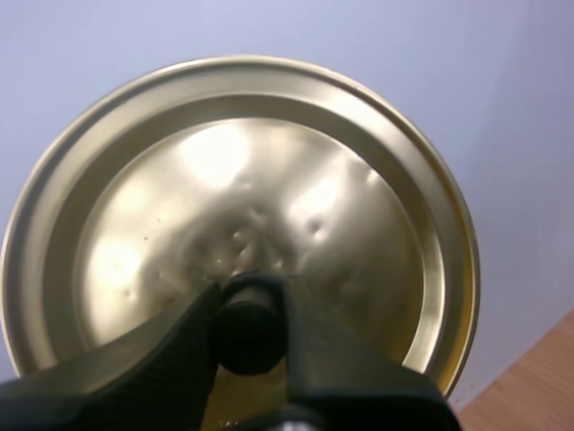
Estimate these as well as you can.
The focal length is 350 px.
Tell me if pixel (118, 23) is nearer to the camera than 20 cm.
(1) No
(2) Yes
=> 1
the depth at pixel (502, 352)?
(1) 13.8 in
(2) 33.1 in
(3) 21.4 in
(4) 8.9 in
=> 3
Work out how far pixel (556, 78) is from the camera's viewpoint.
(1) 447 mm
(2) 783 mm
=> 1
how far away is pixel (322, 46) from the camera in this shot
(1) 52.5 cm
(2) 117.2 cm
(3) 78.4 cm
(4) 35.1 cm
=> 4
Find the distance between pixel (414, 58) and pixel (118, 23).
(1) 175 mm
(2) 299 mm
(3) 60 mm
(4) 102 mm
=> 2
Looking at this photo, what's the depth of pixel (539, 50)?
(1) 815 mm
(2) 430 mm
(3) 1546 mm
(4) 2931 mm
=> 2
